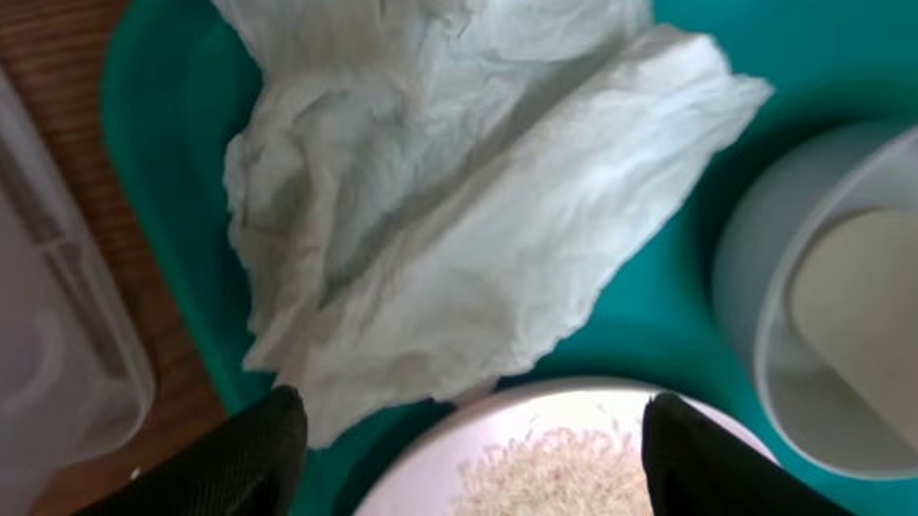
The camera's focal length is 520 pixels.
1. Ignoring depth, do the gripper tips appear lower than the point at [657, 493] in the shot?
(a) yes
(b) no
b
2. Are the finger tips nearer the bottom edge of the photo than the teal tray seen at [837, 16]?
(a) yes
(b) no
a
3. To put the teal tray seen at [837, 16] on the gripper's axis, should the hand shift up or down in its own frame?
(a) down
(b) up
b
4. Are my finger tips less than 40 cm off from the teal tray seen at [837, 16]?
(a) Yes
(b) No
a
